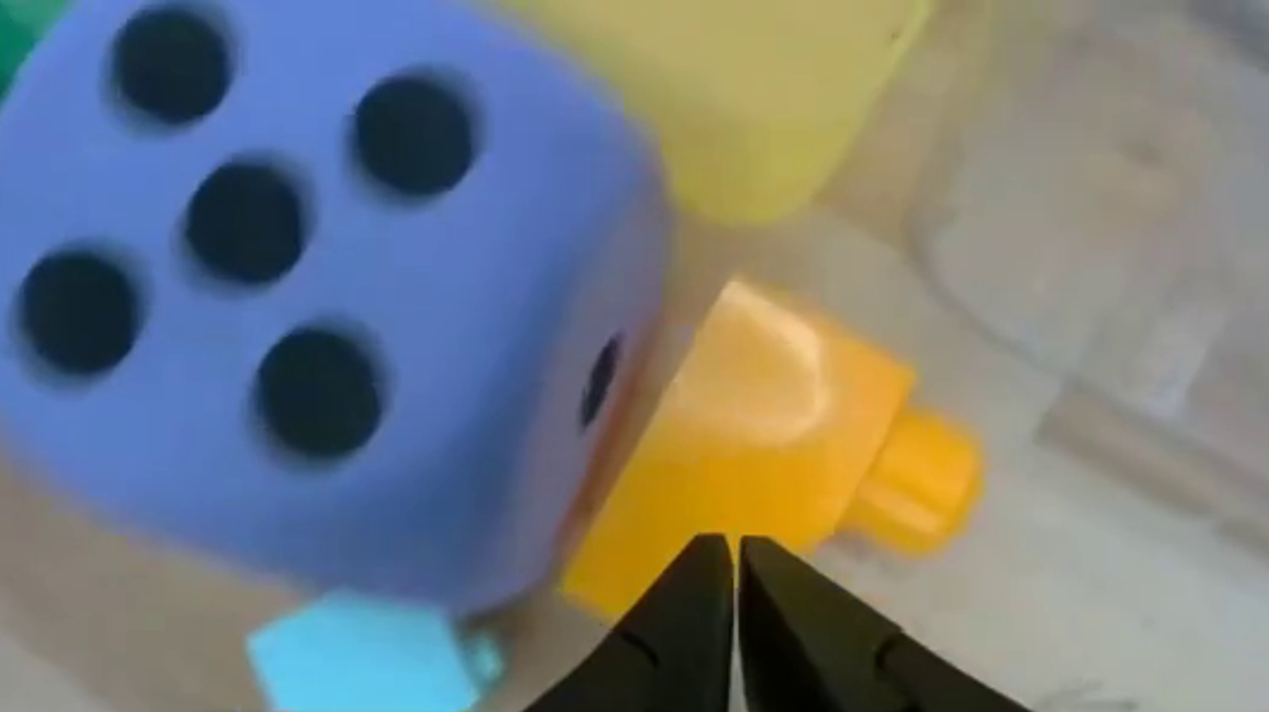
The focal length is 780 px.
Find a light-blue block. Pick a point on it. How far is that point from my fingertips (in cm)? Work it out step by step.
Where the fingertips would meet: at (740, 567), depth ≈ 10.9 cm
Light-blue block: at (362, 658), depth ≈ 15.2 cm
Forward = object depth - fingertip depth = 15.2 - 10.9 = 4.3 cm
Right of the fingertips ≈ -7.0 cm
Down from the fingertips ≈ 2.5 cm
Distance = √(forward² + right² + down²) = √(4.3² + (-7.0)² + 2.5²) = 8.6 cm
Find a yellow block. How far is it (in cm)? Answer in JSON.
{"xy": [749, 75], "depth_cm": 17.3}
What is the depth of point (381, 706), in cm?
15.1
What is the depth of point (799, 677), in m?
0.075
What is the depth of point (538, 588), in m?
0.165
